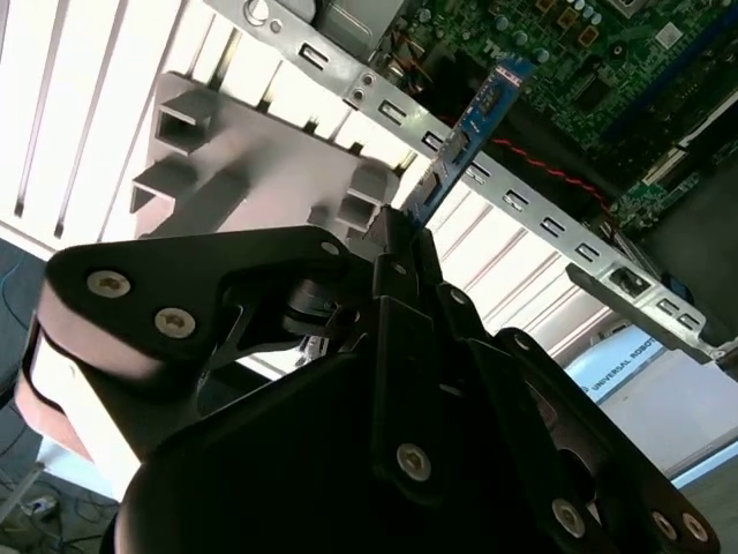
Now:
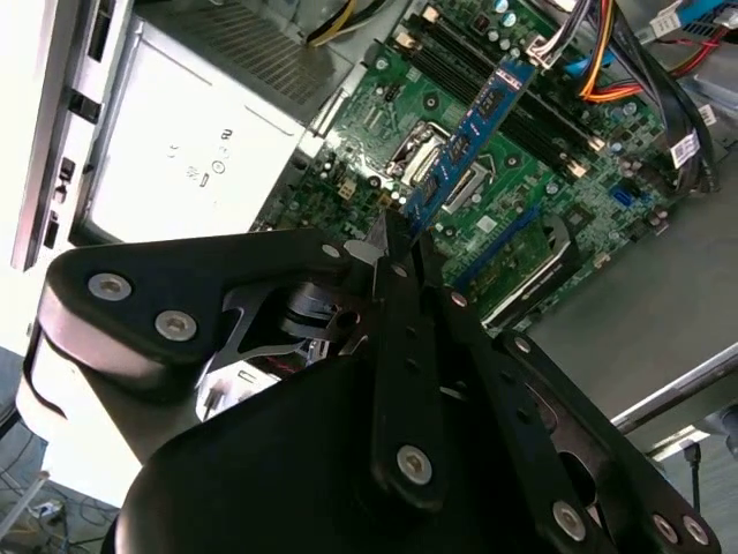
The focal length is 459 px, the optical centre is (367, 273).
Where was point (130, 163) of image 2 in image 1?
out of view
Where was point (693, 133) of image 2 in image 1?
out of view
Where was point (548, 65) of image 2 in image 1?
out of view
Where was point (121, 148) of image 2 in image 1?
out of view
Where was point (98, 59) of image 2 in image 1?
out of view
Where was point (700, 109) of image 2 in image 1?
out of view
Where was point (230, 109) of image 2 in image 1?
out of view
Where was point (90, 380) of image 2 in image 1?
on the gripper
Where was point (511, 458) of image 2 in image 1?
on the gripper
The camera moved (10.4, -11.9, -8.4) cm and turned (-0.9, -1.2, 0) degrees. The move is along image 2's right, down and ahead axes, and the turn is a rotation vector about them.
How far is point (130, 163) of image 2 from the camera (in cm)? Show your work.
Match in image 1: out of view, so can't triangulate
Depth ≈ 22.0 cm
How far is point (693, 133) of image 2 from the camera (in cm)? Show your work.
Match in image 1: out of view, so can't triangulate
Depth ≈ 25.1 cm
